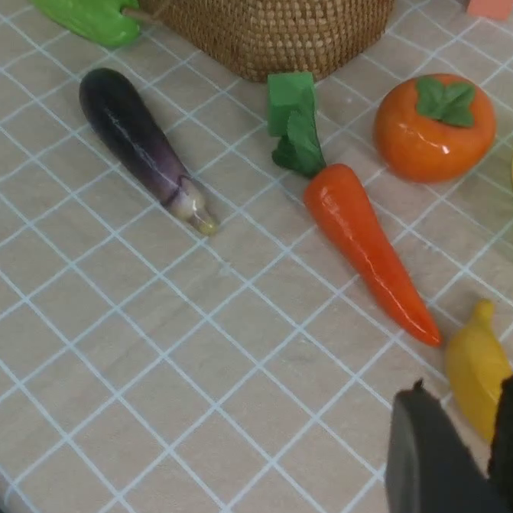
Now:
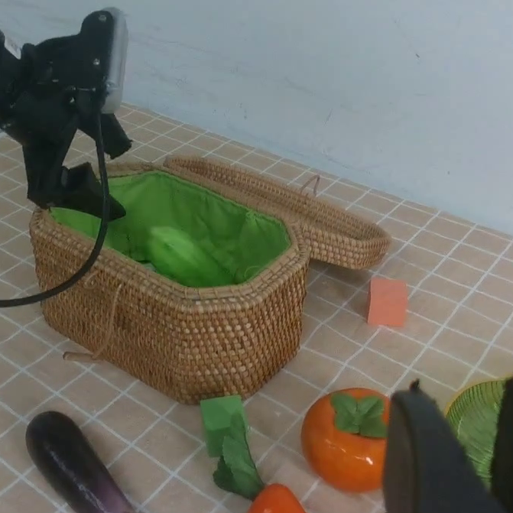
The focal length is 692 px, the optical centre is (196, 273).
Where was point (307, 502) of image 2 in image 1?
[368, 188]
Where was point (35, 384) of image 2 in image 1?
[88, 43]
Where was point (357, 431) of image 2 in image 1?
[439, 118]
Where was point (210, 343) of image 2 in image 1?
[289, 7]
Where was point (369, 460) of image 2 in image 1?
[445, 149]
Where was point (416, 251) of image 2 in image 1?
out of view
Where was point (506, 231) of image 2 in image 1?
out of view
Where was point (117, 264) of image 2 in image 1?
out of view
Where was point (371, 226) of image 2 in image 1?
out of view
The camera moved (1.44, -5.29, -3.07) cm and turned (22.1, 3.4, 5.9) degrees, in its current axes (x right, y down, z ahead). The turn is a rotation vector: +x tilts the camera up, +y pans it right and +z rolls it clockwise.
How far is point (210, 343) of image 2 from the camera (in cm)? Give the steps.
Match in image 1: (289, 7)
Lens distortion: small
With the camera's turn undone = (289, 7) rotated by (-22.1, -3.4, -5.9) degrees = (230, 281)
Disparity in y = 281 − 343 = -62 px
Pixels from centre = 281 − 273 = 8 px
Depth = (focal length × move down − pixels from centre × move ahead) / disparity = (692 × (-5.29) − 8 × (-3.07)) / (-62) = (-3660.68 − (-24.56)) / (-62) = -3636.12 / (-62) = 58.6 cm
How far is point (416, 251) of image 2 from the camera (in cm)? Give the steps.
Match in image 1: out of view, so can't triangulate
Depth by eye ≈ 84.4 cm
